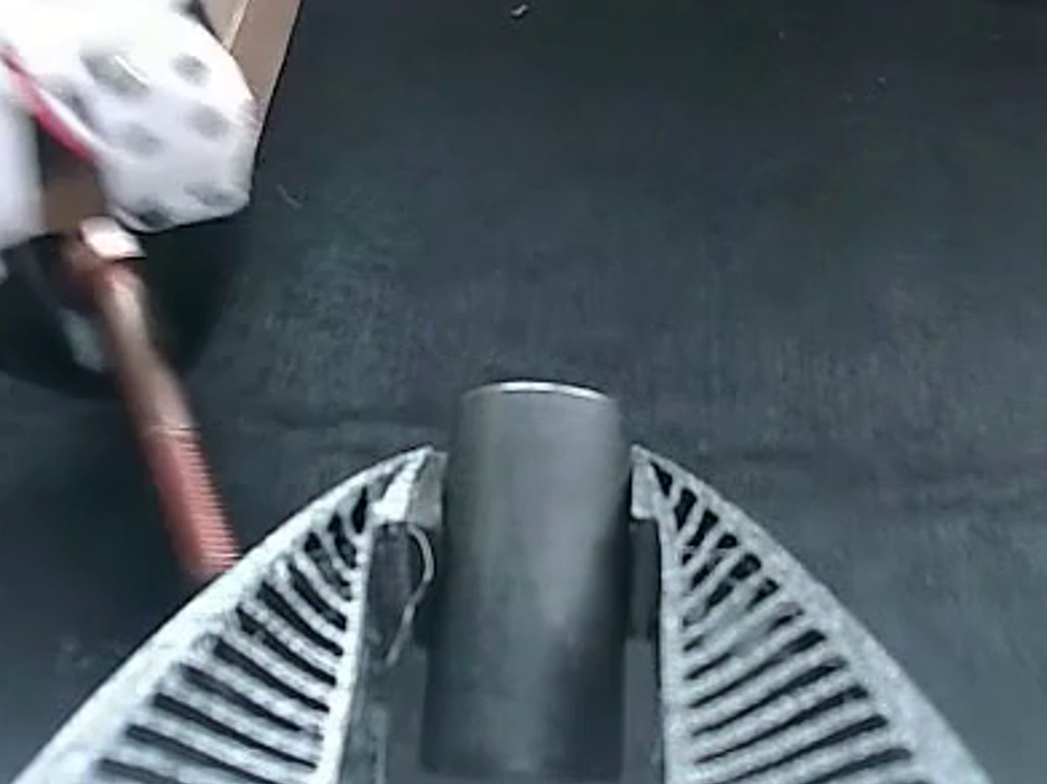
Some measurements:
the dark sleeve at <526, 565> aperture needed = 0.8 in
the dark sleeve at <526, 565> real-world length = 1.5 in
